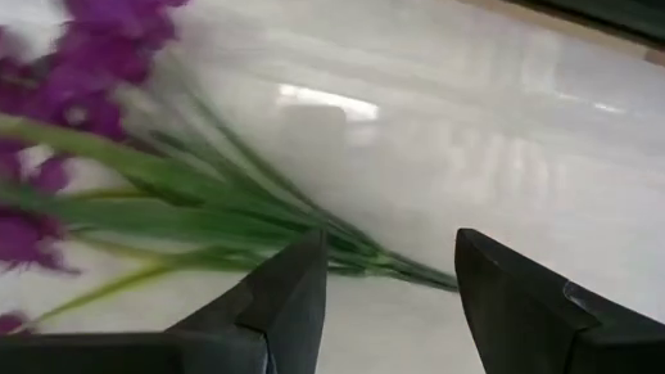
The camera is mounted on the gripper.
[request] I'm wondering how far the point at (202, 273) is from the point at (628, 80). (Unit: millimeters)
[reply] 227 mm
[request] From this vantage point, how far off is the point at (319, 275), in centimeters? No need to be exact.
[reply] 9 cm
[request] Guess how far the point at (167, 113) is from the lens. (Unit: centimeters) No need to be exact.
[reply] 18 cm
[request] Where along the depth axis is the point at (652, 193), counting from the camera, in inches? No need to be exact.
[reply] 8 in
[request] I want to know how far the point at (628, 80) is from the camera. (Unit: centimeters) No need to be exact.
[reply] 20 cm
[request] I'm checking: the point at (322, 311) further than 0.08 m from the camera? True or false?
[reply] true
